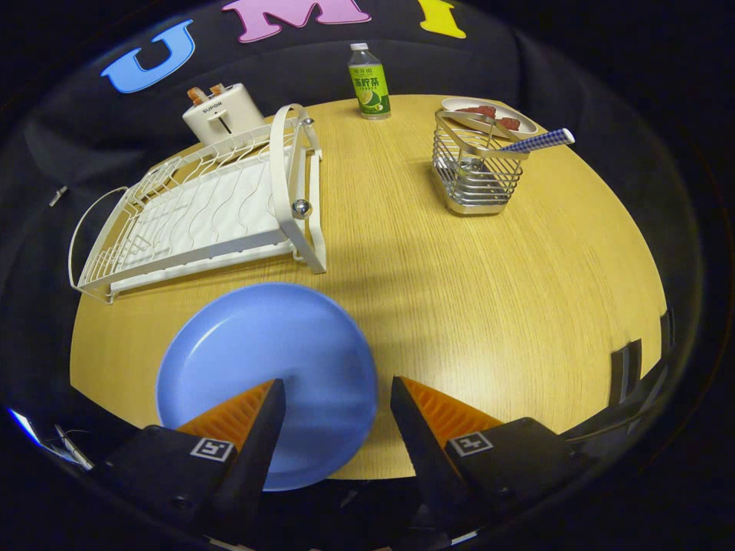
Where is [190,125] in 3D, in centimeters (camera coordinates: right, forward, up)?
(-30.2, 28.1, 32.0)

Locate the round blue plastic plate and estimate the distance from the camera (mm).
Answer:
[266,367], 189 mm

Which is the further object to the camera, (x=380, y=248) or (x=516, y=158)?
(x=380, y=248)

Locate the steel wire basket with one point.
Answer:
(475, 180)

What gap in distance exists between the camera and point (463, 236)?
245mm

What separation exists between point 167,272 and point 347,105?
22.27 inches

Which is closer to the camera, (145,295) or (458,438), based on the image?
(458,438)

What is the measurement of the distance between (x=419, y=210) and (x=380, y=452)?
276 mm

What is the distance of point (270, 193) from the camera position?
0.30m

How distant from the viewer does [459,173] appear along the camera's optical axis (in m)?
0.22

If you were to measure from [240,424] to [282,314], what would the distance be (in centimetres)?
13.5

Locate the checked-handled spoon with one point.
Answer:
[534, 141]

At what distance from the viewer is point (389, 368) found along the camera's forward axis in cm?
19.1

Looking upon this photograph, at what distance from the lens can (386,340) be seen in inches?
8.02

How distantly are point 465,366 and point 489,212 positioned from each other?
18.4cm

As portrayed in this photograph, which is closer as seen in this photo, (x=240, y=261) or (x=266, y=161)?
(x=240, y=261)

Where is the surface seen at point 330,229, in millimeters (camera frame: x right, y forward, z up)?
(-41, 274, 59)

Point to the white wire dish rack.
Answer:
(201, 214)

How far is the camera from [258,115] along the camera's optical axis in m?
0.35

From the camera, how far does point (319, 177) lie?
1.069 feet

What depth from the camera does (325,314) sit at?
201mm

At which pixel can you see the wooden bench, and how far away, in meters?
[492,306], 0.206 meters
